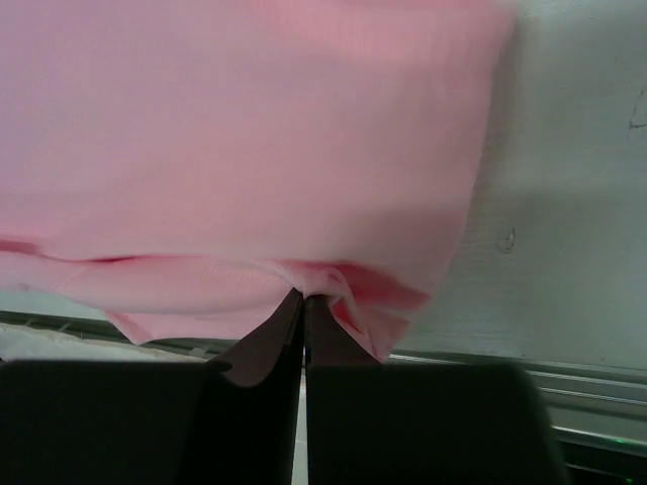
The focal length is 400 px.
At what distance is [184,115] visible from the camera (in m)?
0.143

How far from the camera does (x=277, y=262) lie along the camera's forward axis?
0.515ft

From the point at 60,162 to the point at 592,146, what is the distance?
0.688ft

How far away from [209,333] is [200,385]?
0.563 feet

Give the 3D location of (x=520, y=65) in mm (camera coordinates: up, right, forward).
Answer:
(45, 48, 97)

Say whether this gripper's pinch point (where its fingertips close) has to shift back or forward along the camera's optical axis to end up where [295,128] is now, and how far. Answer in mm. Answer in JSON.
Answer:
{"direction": "back", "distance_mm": 21}

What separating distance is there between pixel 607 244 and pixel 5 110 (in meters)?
0.244

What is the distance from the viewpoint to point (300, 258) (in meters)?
0.154

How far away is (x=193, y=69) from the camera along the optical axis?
13.1cm

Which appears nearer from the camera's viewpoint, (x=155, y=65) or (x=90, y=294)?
(x=155, y=65)

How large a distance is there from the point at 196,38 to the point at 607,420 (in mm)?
206

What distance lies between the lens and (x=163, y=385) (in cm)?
3.2

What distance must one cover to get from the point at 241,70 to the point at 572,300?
5.15 inches

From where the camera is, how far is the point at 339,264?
150mm

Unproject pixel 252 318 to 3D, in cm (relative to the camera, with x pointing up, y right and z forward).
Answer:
(-3.2, -3.2, 17.8)

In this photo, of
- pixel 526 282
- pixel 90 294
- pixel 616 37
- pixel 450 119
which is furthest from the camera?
pixel 90 294

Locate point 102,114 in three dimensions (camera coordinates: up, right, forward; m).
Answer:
(0.054, -0.089, 0.158)

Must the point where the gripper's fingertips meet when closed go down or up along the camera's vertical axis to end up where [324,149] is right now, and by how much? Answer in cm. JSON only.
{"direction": "up", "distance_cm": 4.9}

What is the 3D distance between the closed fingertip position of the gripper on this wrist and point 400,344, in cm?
5.2

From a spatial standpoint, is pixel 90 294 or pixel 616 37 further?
pixel 90 294

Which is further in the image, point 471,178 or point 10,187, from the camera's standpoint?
point 10,187

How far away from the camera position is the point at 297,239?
15.1cm

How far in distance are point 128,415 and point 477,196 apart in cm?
11.3

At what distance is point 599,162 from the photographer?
10.2 centimetres

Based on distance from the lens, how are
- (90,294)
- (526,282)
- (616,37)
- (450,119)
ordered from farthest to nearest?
(90,294) → (526,282) → (450,119) → (616,37)

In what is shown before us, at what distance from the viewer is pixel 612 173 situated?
0.338ft

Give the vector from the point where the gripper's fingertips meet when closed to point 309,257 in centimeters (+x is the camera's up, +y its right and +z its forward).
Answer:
(1.3, 0.1, 0.3)
